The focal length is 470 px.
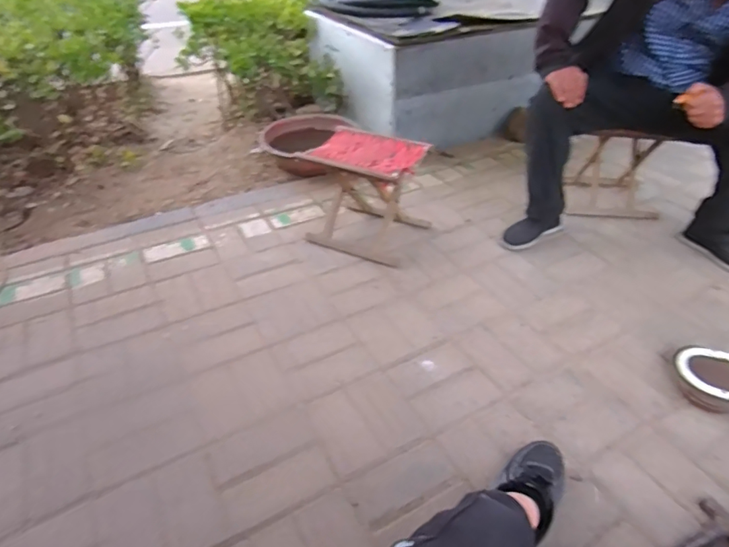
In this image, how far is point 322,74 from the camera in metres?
1.980

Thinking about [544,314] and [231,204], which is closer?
[544,314]

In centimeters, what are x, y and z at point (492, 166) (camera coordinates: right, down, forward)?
(50.9, -42.4, 185.4)

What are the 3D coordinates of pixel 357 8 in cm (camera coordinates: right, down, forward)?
(-2.6, -106.5, 190.0)

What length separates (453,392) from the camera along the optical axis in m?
1.003

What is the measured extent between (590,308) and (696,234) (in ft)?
1.582

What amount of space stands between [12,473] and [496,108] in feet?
6.313

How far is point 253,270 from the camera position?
4.468 ft

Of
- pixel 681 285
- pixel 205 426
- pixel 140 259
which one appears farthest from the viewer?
pixel 140 259

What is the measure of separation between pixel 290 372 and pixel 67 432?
44.7cm

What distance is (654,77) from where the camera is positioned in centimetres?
122.1

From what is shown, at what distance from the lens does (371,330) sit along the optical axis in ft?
3.832

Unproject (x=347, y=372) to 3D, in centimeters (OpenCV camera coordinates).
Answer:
(-3.8, 22.1, 106.1)

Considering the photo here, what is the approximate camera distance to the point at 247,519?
2.667 ft

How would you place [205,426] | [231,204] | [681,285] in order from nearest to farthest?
[205,426], [681,285], [231,204]

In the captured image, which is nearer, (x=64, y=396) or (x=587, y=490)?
(x=587, y=490)

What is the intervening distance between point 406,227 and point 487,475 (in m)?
0.835

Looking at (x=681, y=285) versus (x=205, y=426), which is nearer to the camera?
(x=205, y=426)

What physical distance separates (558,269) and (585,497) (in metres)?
0.660

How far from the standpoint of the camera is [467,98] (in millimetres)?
1846

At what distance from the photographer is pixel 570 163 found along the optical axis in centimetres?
174.0

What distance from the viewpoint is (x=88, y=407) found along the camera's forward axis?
1024mm

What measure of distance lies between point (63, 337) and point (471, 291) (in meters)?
1.026
